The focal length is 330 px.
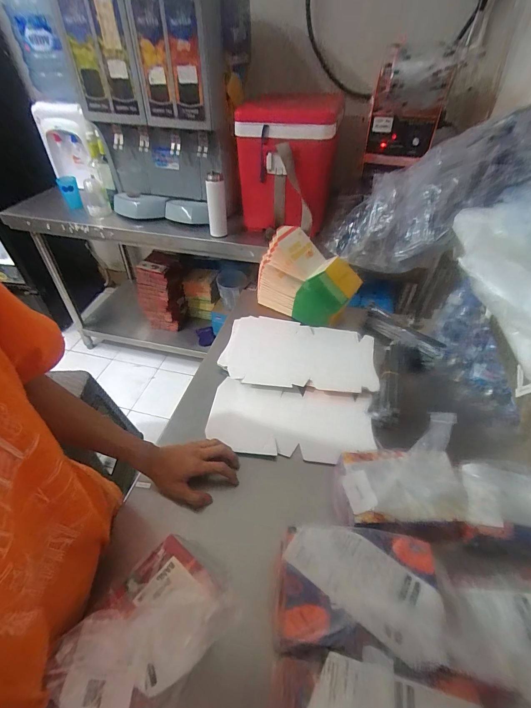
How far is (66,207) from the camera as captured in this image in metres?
1.43

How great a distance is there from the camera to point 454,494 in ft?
1.47

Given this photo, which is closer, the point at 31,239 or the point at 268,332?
the point at 268,332

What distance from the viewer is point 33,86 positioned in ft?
4.83

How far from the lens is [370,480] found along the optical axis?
51.4 cm

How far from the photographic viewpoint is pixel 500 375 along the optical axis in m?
0.70

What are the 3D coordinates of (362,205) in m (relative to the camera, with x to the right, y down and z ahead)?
(0.183, -0.279, 0.615)

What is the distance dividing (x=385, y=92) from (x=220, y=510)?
1.37 metres

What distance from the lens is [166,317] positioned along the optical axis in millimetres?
1924

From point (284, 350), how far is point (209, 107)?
90.6cm

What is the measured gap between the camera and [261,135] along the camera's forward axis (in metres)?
1.05

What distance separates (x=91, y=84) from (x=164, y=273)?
82.7cm

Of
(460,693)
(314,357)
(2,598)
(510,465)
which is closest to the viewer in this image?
(2,598)

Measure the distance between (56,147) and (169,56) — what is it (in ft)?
2.74

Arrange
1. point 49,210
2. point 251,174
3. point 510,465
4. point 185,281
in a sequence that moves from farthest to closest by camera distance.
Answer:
1. point 185,281
2. point 49,210
3. point 251,174
4. point 510,465

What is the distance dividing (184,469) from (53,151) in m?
1.72

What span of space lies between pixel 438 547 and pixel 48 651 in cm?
54.2

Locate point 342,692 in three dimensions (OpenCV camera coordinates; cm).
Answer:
(7.3, 32.0, 30.9)

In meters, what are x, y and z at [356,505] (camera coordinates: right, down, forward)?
(0.135, 0.223, 0.482)

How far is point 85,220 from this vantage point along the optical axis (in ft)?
4.71

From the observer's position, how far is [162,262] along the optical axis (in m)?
1.86

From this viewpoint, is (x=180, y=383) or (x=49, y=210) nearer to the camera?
(x=49, y=210)

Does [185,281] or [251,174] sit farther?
[185,281]
